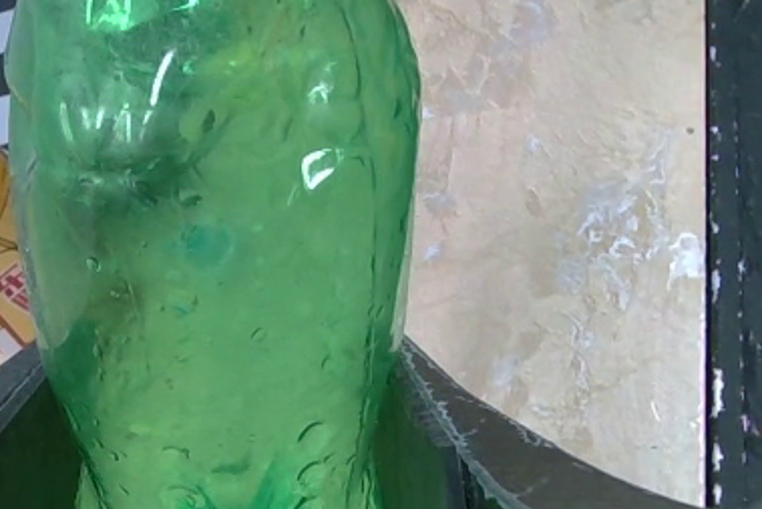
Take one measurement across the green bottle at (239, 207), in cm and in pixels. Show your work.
Real span ≈ 5.1 cm
Opposite edges: (15, 207), (413, 207)
Apparent span = 413 - 15 = 398 px
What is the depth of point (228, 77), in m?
0.085
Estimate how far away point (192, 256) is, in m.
0.090
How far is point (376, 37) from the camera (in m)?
0.094
